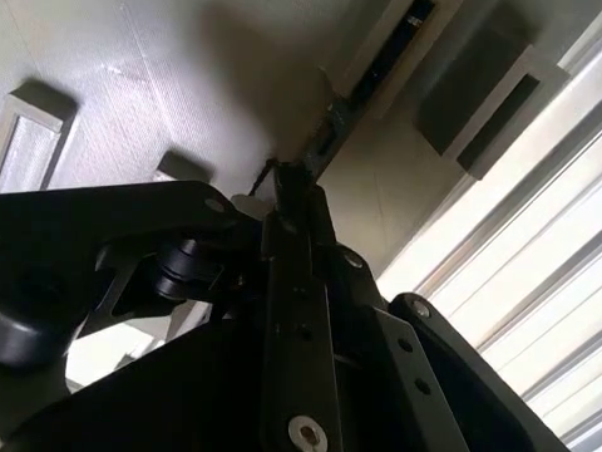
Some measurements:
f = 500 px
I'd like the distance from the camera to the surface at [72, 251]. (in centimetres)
Looking through the camera, the surface at [72, 251] is about 8 cm away.
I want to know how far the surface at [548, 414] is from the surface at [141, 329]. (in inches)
Going straight from the surface at [548, 414] to the surface at [141, 329] covers 8 in.
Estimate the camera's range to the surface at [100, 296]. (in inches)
The camera sees the surface at [100, 296] at a depth of 4 in.
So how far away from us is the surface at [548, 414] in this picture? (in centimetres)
Along the camera's viewing axis, the surface at [548, 414] is 24 cm out.
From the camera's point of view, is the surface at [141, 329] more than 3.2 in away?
yes
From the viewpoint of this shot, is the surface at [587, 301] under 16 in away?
yes
